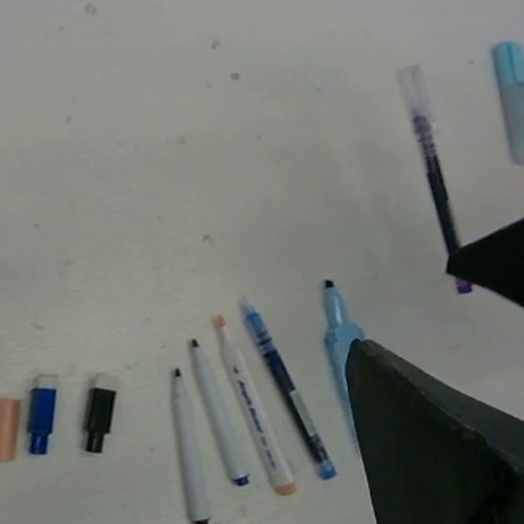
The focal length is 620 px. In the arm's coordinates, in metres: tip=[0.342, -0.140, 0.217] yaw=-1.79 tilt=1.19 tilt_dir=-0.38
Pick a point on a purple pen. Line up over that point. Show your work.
Purple pen: at (412, 84)
Spot straight below the gripper: (43, 403)
Gap right in the picture: about 0.278 m
Gap up in the picture: about 0.263 m
Picture right, in the arm's axes = (cos(yaw), sin(yaw)) = (cos(-1.79), sin(-1.79)) = (-0.217, -0.976)
Picture up, in the arm's axes = (-sin(yaw), cos(yaw)) = (0.976, -0.217)
Move = gap right * picture right + gap up * picture up = 0.278 * (-0.217, -0.976) + 0.263 * (0.976, -0.217) = (0.196, -0.328) m
New position = tip + move = (0.342, -0.140) + (0.196, -0.328) = (0.538, -0.468) m
Length of the move = sqrt(0.196^2 + (-0.328)^2) = 0.382 m
Lined up before the move (within 0.02 m)? 0.382 >= 0.02, so no
